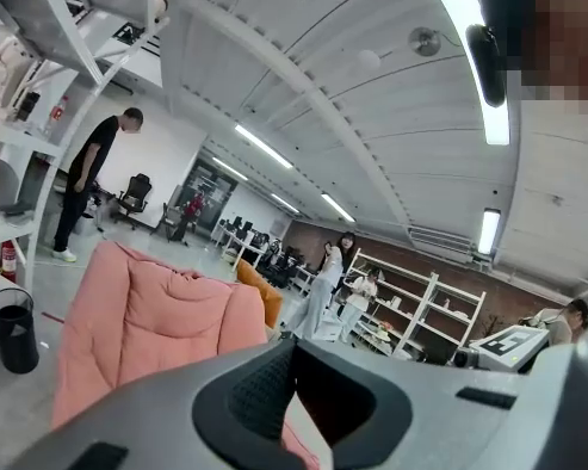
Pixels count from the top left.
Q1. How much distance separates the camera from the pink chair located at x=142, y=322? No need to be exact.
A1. About 0.4 m.

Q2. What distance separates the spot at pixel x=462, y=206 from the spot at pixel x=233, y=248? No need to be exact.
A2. About 5.1 m.

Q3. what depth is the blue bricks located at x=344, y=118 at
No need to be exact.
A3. I don't see any blue bricks in this image.

